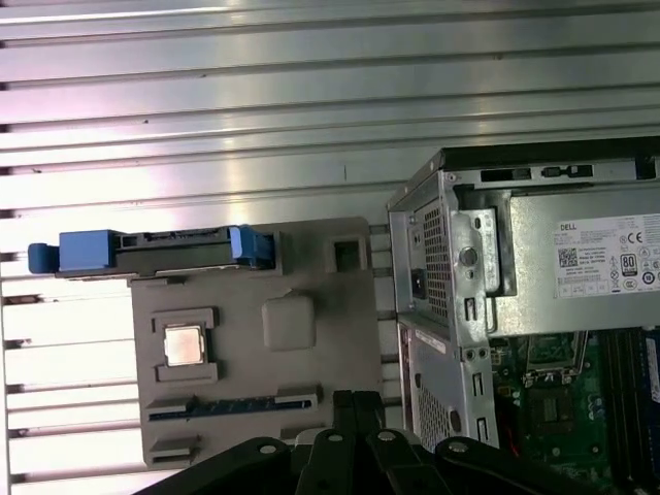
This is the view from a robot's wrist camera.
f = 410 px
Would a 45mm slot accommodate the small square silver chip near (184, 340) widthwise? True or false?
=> true
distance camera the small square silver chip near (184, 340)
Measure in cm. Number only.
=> 35.2
